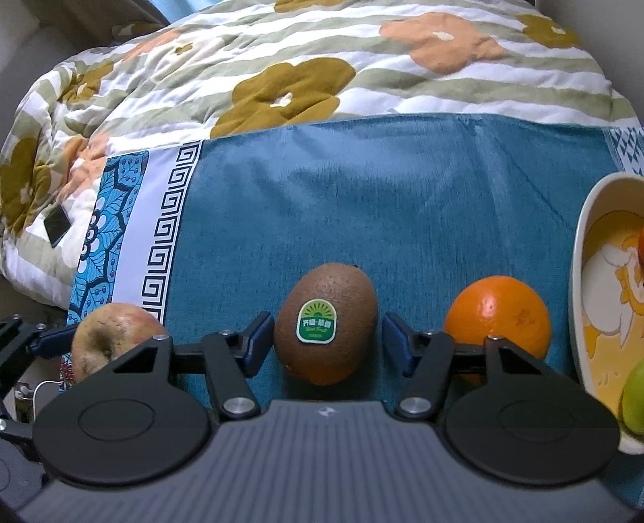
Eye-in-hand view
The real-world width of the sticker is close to 1.7cm.
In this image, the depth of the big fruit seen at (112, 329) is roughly 13.3cm.
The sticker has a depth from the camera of 12.6cm.
